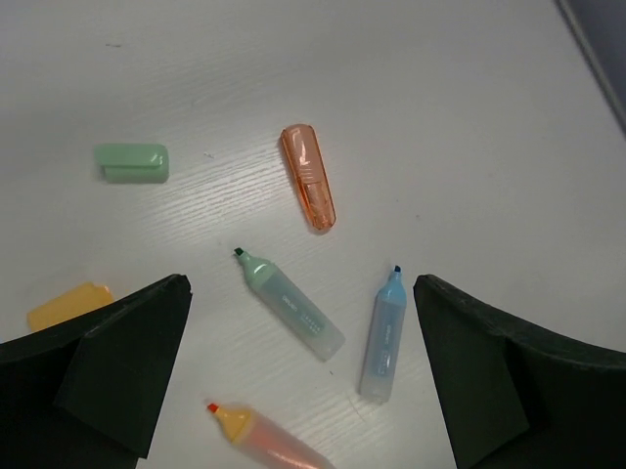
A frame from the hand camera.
A grasp on the green marker located at [266, 278] requires a jaw opening of about 1 in.
The maximum extent of the green marker located at [266, 278] is roughly 4 in.
In this image, the depth of the orange marker located at [257, 437] is roughly 10 in.
